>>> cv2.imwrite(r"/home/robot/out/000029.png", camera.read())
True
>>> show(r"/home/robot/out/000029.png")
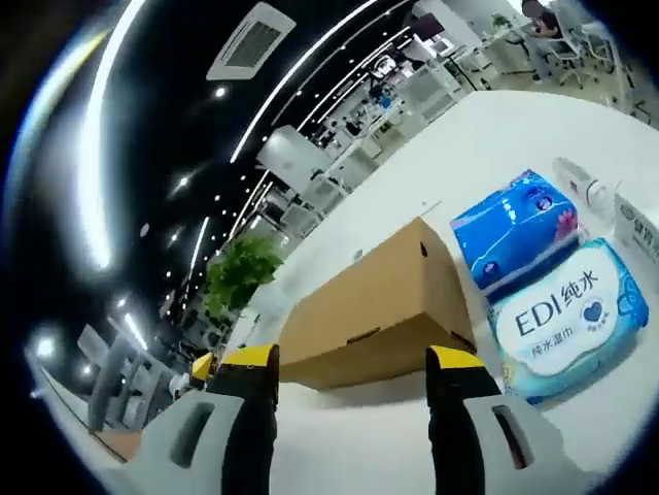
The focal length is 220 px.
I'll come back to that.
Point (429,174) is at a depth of 0.5m.
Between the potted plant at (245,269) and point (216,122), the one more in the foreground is the potted plant at (245,269).
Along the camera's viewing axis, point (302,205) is 3.2m out.
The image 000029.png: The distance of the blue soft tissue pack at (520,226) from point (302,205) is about 3.2m.
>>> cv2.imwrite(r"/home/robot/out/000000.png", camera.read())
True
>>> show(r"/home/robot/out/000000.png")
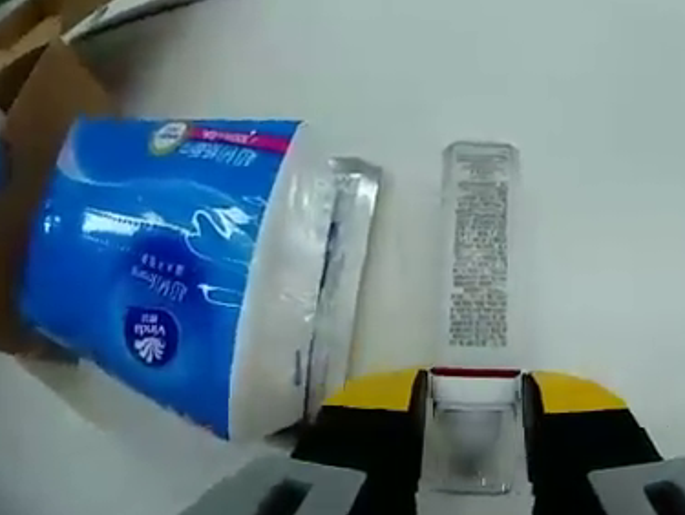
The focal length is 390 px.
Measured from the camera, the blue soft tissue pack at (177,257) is 0.1m away.
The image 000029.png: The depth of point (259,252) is 0.8m.
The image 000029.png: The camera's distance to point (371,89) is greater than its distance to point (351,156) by 1.6m.
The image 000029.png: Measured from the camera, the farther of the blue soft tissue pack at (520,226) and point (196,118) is point (196,118).
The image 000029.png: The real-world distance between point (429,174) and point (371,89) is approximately 5.8m.
